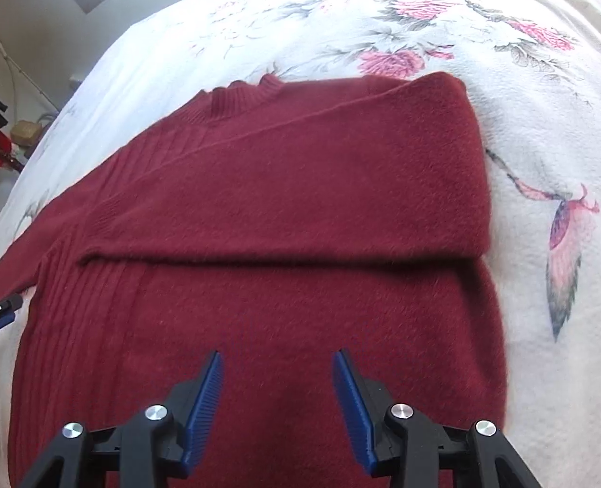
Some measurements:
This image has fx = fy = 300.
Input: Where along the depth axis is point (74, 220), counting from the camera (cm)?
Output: approximately 30.2 centimetres
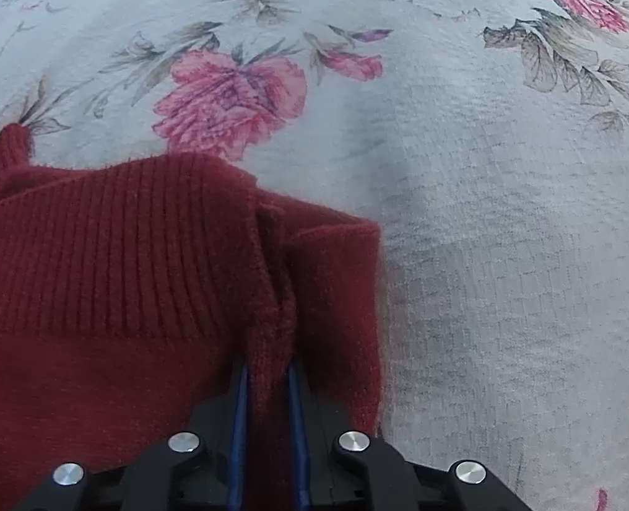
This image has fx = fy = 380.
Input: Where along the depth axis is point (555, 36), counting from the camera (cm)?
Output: approximately 18.1 centimetres
